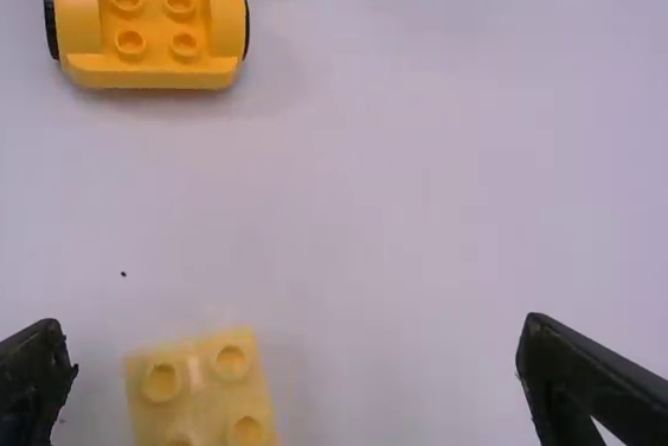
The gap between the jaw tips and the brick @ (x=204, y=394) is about 3.2 cm.
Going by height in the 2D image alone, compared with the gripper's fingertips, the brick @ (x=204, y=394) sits lower.
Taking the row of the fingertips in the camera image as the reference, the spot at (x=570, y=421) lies below it.
